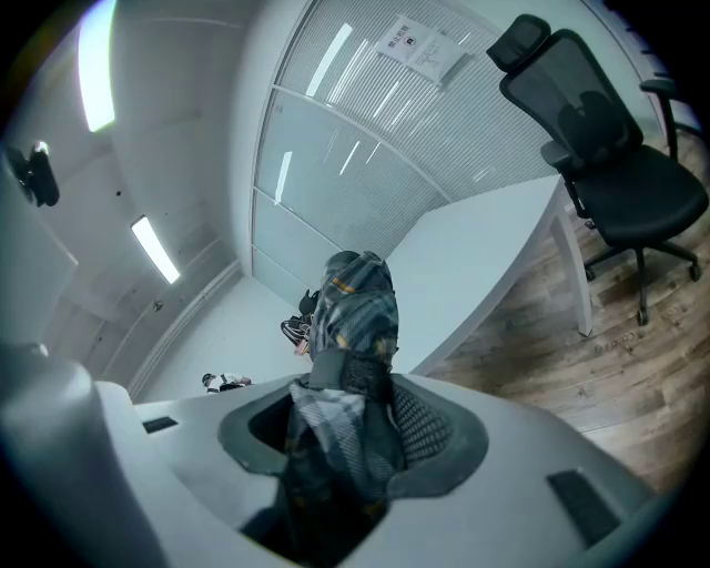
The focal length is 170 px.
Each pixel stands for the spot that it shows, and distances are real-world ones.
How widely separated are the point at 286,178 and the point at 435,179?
1.287 meters

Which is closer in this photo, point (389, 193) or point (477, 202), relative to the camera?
point (477, 202)

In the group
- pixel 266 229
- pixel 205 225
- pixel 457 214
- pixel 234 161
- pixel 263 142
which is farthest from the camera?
pixel 205 225

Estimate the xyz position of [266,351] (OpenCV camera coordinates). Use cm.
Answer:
(-156.2, 115.4, 267.6)

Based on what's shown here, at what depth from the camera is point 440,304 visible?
15.53 inches

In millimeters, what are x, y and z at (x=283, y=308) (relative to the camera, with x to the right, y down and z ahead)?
(-1376, 441, 3076)

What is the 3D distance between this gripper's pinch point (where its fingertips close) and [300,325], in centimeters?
200.8

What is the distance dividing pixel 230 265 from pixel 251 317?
102.0cm

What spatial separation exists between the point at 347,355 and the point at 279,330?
3.236 m

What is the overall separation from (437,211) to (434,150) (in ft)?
1.405

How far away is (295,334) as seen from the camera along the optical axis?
1.881 metres

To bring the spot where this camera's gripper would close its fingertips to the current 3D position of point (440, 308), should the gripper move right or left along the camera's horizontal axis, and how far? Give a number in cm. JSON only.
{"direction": "right", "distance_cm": 21.7}

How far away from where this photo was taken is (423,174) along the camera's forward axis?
98.3 cm

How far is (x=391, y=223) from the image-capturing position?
1349mm

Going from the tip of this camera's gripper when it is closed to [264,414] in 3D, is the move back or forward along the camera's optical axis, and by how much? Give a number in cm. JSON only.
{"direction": "back", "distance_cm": 4.9}

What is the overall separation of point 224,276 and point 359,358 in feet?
10.894

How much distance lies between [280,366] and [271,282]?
59.76 inches

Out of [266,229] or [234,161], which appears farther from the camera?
[266,229]

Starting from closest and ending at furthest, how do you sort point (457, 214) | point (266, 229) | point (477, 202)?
point (477, 202)
point (457, 214)
point (266, 229)

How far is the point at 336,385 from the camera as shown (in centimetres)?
7.8

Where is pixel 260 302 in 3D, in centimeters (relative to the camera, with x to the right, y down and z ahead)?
(-180.7, 31.0, 295.2)

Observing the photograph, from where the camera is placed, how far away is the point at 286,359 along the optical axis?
2.745m

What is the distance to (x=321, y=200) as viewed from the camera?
1421mm

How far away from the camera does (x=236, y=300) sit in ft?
9.173

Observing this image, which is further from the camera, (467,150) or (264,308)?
(264,308)

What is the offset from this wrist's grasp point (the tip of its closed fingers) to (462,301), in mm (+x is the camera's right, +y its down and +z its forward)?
(244, -20, 228)

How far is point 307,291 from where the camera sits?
1.404 meters
